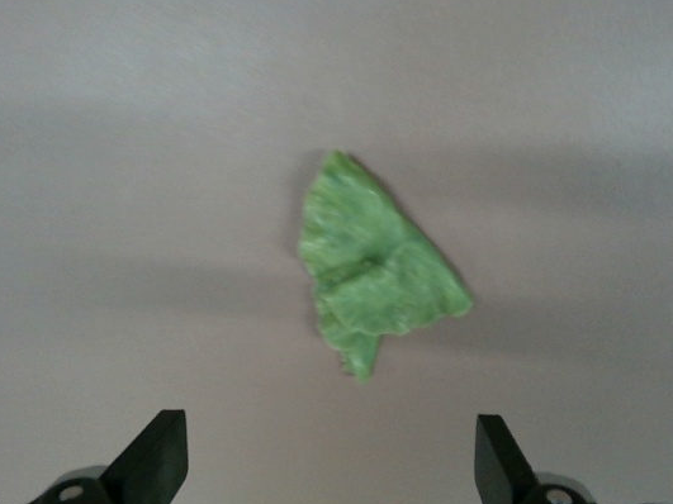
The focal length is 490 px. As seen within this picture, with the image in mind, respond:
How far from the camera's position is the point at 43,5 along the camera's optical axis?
27.0 cm

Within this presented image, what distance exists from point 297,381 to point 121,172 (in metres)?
0.17

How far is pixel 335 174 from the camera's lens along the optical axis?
254 millimetres

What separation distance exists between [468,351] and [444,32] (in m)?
0.18

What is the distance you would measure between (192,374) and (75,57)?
0.649 ft

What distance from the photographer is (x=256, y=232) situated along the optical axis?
29.2 cm

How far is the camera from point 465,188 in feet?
0.89

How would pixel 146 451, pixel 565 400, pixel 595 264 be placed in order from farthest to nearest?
pixel 565 400, pixel 595 264, pixel 146 451

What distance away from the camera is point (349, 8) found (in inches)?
9.99

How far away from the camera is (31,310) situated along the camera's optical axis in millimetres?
321

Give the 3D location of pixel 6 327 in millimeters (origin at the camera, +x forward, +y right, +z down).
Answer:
(326, -212, 49)

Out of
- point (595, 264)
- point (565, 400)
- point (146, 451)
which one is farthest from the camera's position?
point (565, 400)

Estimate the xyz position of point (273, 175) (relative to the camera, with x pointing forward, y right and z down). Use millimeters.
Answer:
(282, -36, -44)

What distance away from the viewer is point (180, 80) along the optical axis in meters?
0.27

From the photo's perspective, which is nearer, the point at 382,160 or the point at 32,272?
the point at 382,160

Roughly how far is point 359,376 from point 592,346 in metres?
0.14

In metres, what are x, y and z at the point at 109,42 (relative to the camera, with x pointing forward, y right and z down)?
(0.271, -0.123, -0.114)

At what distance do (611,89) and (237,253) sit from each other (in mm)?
227

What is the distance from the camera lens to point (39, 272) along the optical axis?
31.3 centimetres

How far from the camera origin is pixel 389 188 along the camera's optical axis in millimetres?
277

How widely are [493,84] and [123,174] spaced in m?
0.21

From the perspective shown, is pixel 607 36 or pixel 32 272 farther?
pixel 32 272

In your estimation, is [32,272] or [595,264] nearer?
[595,264]
